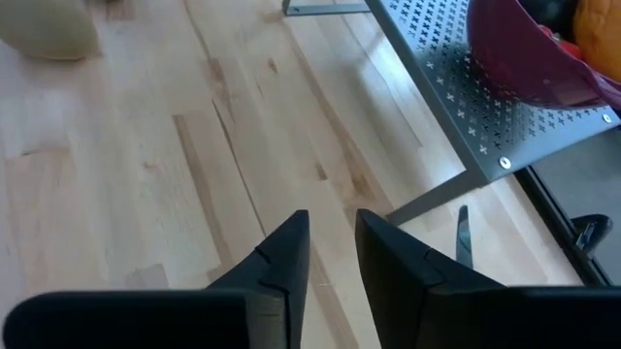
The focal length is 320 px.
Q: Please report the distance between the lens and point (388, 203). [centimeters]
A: The camera is 35.2 cm from point (388, 203).
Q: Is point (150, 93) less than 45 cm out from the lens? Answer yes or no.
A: yes
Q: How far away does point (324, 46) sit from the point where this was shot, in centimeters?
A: Approximately 42.1 cm.
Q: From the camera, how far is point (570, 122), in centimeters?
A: Estimated at 28.6 cm.
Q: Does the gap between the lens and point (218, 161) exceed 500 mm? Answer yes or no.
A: no
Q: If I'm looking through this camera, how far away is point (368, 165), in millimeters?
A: Approximately 364 mm.
